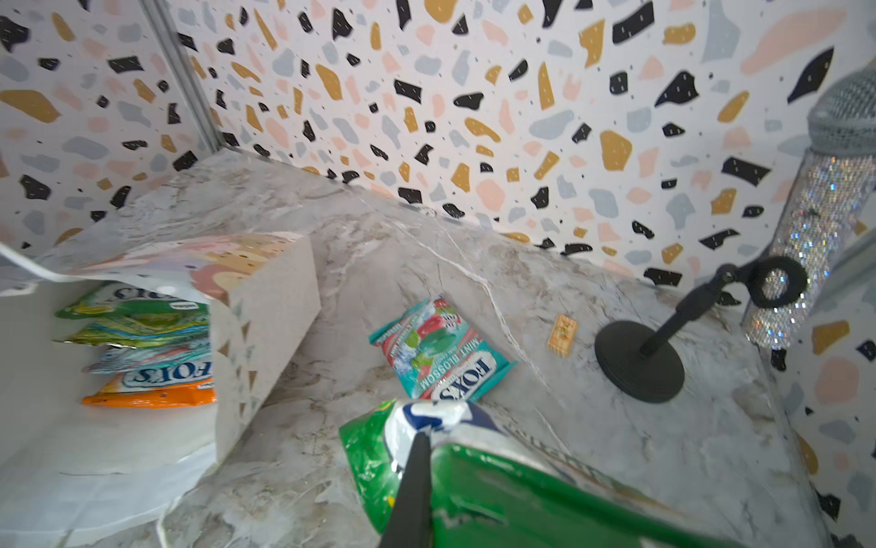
> Width of the teal-red packet seen at column 445, row 364 greater than 7 cm?
A: Yes B: No
A
> Let me know the depth of the green packet seen at column 117, row 299.
A: 30.0 cm B: 57.2 cm
A
